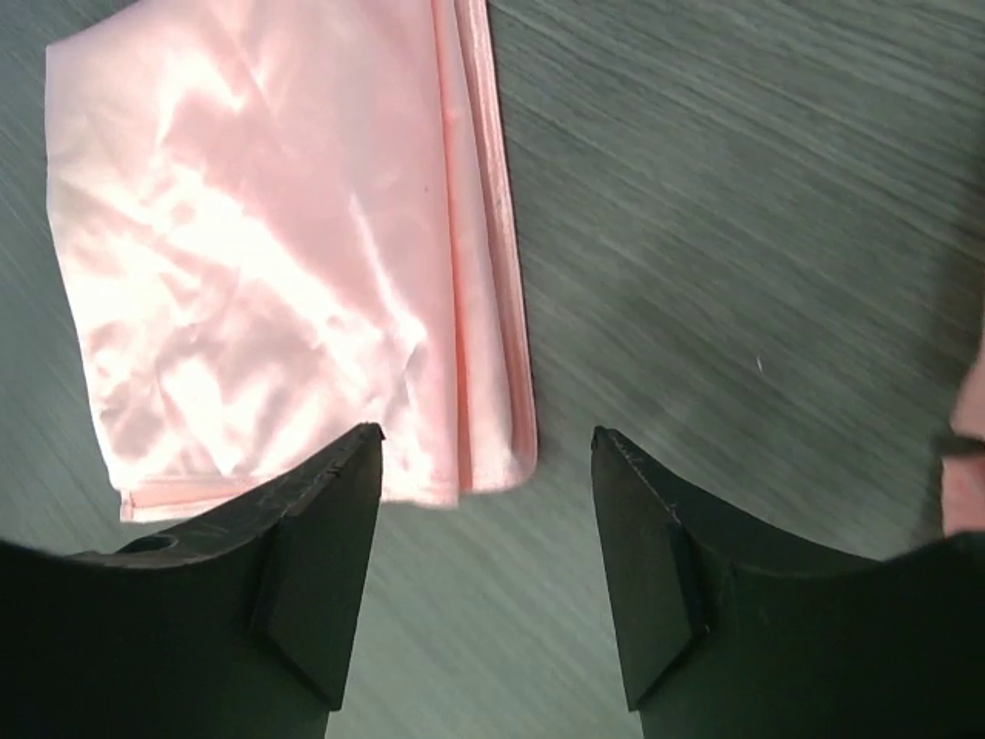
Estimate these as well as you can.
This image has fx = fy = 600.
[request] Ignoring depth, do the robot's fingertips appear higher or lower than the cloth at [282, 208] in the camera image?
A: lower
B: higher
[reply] A
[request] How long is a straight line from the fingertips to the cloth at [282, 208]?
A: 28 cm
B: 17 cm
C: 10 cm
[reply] B
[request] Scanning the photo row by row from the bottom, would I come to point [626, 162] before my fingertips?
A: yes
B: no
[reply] B
